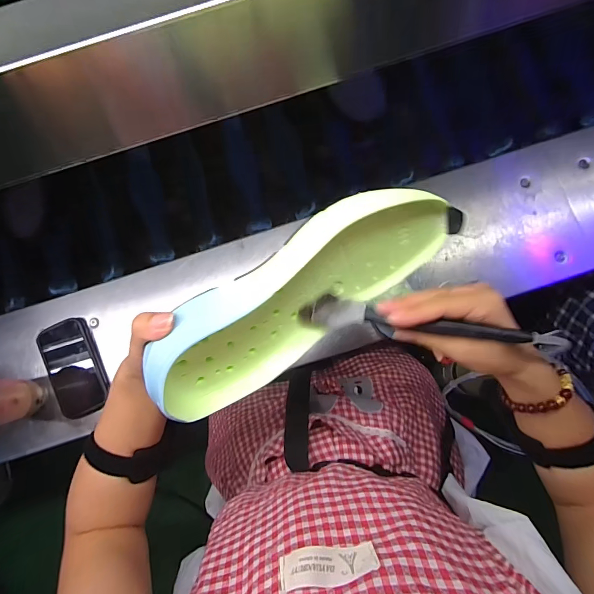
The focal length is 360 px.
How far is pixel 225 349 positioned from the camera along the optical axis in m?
0.285

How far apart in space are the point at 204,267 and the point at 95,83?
0.292 m

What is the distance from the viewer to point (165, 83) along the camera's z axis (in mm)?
537

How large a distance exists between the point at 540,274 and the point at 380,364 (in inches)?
12.07

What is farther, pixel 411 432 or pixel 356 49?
pixel 356 49

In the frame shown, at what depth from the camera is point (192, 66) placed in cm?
54.3

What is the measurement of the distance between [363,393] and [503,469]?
0.294 m

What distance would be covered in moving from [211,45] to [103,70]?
15.9 centimetres

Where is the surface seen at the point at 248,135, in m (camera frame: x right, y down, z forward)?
(-0.093, -0.313, 0.694)

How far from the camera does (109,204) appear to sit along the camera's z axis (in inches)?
25.34

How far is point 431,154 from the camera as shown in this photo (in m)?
0.710

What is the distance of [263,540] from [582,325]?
786 mm

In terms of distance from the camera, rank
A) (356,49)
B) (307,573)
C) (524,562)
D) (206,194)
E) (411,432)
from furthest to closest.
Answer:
1. (206,194)
2. (356,49)
3. (411,432)
4. (524,562)
5. (307,573)

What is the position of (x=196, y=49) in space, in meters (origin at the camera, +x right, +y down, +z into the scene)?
(-0.148, -0.365, 0.529)

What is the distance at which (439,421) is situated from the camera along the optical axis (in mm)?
568

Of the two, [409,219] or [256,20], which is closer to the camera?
[409,219]

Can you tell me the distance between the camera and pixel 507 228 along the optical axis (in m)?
0.617

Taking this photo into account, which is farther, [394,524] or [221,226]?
[221,226]

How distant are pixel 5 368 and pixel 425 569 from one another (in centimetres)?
68.7

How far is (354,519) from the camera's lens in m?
0.278

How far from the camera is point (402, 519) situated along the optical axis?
274 mm

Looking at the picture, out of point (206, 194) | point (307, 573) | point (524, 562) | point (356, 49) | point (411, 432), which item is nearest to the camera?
point (307, 573)

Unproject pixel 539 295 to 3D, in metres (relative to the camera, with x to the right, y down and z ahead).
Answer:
(0.579, -0.004, 0.857)
